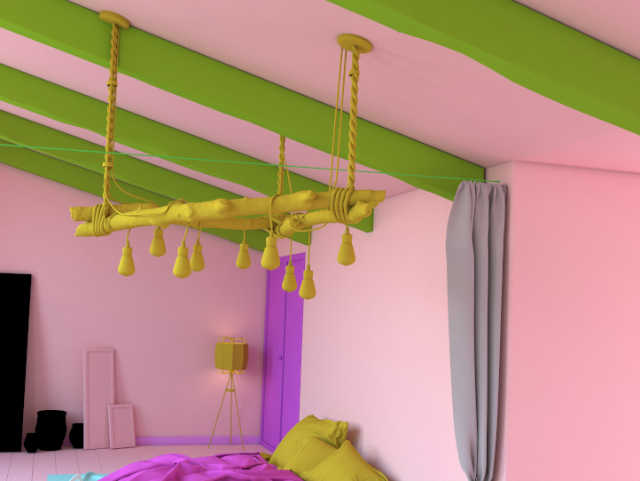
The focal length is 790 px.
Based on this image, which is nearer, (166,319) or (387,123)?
(387,123)

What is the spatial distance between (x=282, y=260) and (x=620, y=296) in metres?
5.38

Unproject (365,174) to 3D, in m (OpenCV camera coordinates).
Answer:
(0.38, -0.56, 6.72)

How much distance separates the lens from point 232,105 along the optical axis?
5110 millimetres

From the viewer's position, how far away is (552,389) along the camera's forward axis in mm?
5375

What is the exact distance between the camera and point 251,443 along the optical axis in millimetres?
10733

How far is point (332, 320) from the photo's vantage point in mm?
8424

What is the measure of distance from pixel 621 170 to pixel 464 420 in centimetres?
206

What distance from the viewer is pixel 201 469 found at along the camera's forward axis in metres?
6.91

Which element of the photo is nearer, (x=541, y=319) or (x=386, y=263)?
(x=541, y=319)

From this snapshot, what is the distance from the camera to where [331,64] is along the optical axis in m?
4.66

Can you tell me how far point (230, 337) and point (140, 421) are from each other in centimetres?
163

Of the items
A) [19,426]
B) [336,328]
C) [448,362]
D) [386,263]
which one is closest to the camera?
[448,362]

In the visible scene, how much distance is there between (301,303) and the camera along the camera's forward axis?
944 centimetres

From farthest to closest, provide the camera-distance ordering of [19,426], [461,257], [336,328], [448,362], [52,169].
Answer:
[52,169] → [19,426] → [336,328] → [448,362] → [461,257]

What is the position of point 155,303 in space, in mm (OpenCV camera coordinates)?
(-2215, 841, 10454)

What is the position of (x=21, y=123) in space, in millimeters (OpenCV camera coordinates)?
(-3188, -1248, 8281)

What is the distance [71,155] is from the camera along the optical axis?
843 centimetres

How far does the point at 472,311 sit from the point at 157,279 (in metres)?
6.11

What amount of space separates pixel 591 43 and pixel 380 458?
451 centimetres

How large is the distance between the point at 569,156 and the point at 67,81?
4001 millimetres

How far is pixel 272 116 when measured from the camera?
520cm

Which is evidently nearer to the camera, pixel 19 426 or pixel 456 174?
pixel 456 174
